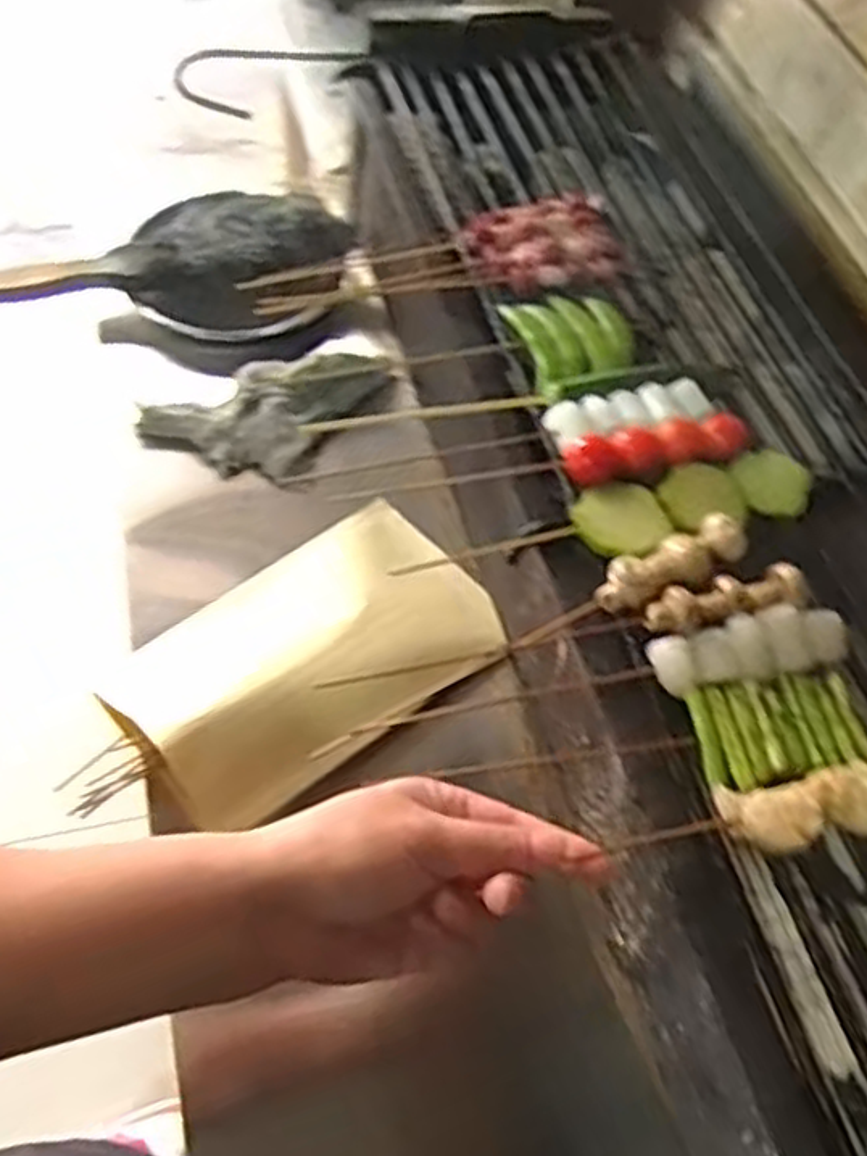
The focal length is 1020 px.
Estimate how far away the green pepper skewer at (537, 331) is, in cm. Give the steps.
Edge pixels: (303, 420), (636, 337)
True size ~ 19.9 cm
Apparent size = sqrt((636 - 303)**2 + (420 - 337)**2) = 343 px
Distance = focal length * true size / apparent size = 1020 * 19.9 / 343 = 59.2 cm
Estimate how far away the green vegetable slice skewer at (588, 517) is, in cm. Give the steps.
Edge pixels: (409, 567), (812, 477)
True size ~ 21.3 cm
Apparent size = sqrt((812 - 409)**2 + (567 - 477)**2) = 413 px
Distance = focal length * true size / apparent size = 1020 * 21.3 / 413 = 52.6 cm
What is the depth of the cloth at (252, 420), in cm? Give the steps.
Edge pixels: (155, 448), (389, 357)
True size ~ 18.5 cm
Apparent size = sqrt((389 - 155)**2 + (448 - 357)**2) = 251 px
Distance = focal length * true size / apparent size = 1020 * 18.5 / 251 = 75.2 cm
